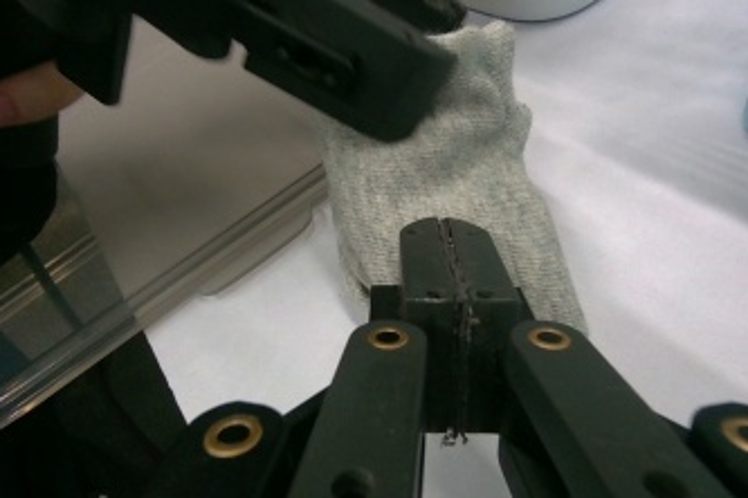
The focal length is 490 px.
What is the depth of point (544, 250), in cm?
10.0
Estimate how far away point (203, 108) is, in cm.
21.8
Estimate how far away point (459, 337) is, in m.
0.074
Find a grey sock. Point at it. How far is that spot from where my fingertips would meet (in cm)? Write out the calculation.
Where the fingertips would meet: at (436, 257), depth: about 11.2 cm
Grey sock: at (448, 173), depth: about 10.2 cm
Forward = object depth - fingertip depth = 10.2 - 11.2 = -1.0 cm
Right of the fingertips: about 0.2 cm
Down from the fingertips: about -1.8 cm
Distance = sqrt(forward^2 + right^2 + down^2) = sqrt((-1.0)^2 + 0.2^2 + (-1.8)^2) = 2.1 cm
